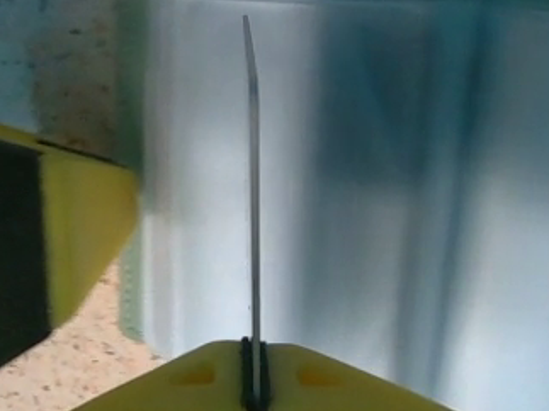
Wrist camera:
Weighing point (359, 82) against point (128, 309) for camera distance, the nearer is point (359, 82).
In camera coordinates, point (160, 61) has a depth of 16 cm.
In the depth comparison of point (373, 192) and point (101, 9), the closer one is point (373, 192).
The 3D distance between point (128, 309) and point (101, 9) comes to 8 cm.
Measured from the camera, point (449, 211) is 13 cm away.
